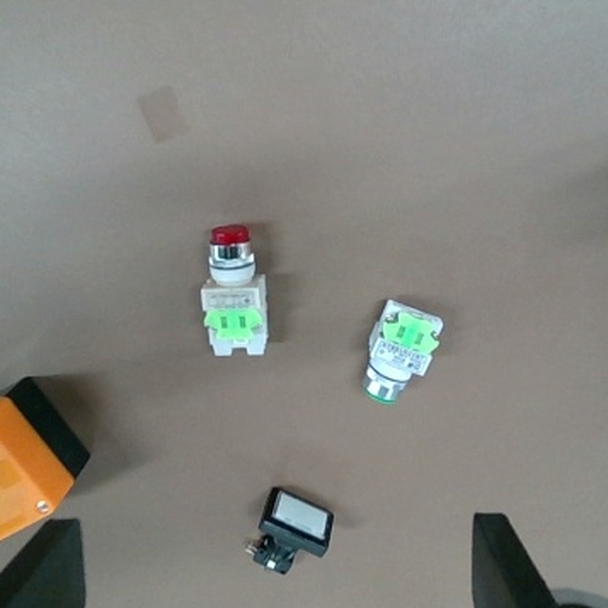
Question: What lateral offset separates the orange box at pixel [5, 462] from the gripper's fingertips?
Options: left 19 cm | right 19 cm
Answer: left 19 cm

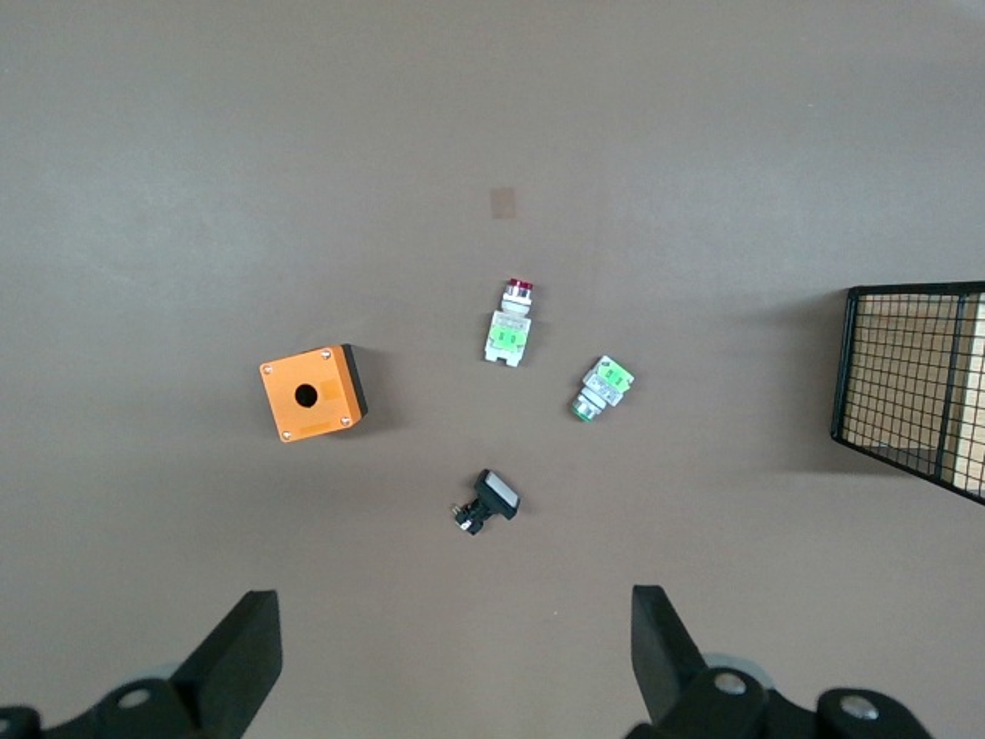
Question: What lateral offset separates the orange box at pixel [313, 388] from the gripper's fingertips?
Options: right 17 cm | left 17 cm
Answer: left 17 cm

